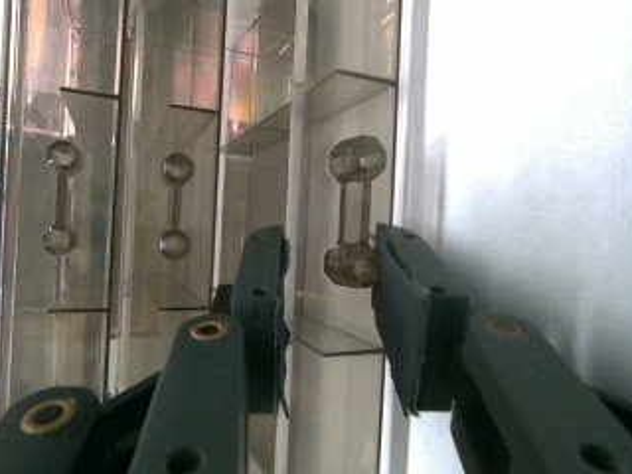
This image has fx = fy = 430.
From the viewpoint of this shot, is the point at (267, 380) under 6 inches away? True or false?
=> True
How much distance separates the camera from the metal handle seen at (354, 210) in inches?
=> Depth: 3.8 inches.
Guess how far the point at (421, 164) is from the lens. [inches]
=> It's 4.5 inches away.
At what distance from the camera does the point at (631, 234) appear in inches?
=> 2.8 inches.
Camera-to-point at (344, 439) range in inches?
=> Close to 4.2 inches.
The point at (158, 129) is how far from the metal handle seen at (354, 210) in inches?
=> My estimate is 3.3 inches.
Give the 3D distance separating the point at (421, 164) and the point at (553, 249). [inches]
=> 1.6 inches or so.
